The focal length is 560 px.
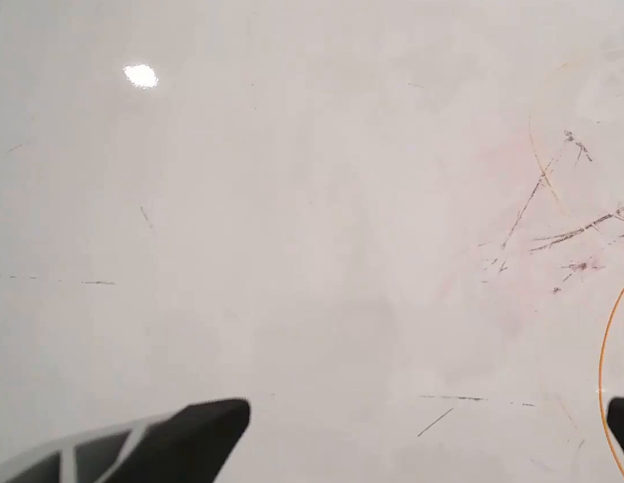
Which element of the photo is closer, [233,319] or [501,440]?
[501,440]

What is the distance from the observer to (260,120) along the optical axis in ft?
1.379

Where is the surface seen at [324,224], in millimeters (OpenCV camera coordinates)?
(7, -12, 383)

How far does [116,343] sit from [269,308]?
10.1 cm

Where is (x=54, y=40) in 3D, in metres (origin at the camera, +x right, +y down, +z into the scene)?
(-0.219, -0.168, 0.481)

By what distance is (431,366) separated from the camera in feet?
1.106

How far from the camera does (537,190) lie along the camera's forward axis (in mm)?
368

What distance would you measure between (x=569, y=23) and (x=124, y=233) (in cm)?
37.5

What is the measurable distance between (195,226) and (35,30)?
250 millimetres

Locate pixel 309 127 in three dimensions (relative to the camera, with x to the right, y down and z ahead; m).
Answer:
(-0.004, -0.084, 0.413)

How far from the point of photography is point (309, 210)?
0.388m

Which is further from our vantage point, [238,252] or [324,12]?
[324,12]

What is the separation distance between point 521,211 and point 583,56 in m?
0.146

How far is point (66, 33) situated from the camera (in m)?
0.482

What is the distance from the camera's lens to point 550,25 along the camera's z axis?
16.41 inches

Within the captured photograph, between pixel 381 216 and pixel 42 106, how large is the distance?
11.24 inches

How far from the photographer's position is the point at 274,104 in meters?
0.424

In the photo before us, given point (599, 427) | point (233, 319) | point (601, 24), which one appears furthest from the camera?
point (601, 24)

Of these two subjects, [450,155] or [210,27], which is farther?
[210,27]

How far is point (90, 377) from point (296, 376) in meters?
0.134

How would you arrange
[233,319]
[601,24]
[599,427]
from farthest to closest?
[601,24]
[233,319]
[599,427]

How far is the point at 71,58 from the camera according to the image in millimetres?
470

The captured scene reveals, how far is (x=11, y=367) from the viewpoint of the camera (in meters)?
0.381
